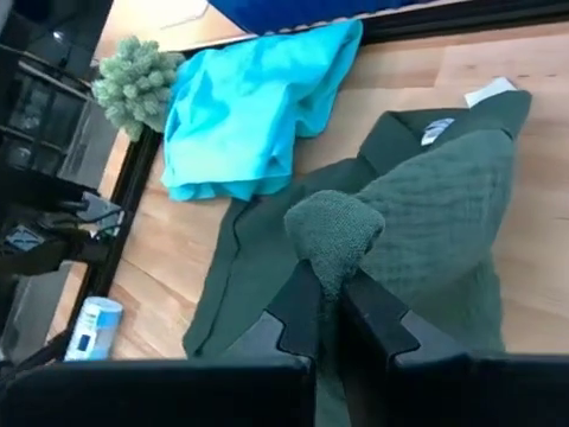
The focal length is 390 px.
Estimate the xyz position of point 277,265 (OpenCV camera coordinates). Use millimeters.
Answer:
(-7, 58, 431)

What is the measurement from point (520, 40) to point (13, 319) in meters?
3.603

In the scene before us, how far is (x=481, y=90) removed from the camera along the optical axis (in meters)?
0.335

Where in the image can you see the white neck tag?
[439, 128]

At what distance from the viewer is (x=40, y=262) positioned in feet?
1.830

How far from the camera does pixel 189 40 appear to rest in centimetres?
71.9

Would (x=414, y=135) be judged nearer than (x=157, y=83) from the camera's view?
Yes

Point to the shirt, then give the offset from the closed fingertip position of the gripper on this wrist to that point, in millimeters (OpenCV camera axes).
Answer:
(336, 231), offset (1, -14, -9)

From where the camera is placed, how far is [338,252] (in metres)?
0.096

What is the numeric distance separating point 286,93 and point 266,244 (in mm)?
171

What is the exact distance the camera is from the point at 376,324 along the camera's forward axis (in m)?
0.067

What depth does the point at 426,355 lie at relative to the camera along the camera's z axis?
0.057 m

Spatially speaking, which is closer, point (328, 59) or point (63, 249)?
point (328, 59)

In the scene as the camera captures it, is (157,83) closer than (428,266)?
No

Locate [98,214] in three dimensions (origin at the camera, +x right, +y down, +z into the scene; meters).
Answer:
(-0.341, 0.001, 0.709)

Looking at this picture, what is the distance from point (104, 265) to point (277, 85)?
46.4 centimetres

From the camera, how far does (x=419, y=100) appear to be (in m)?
0.376

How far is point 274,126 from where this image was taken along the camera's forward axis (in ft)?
1.297

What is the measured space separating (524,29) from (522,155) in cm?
11.7
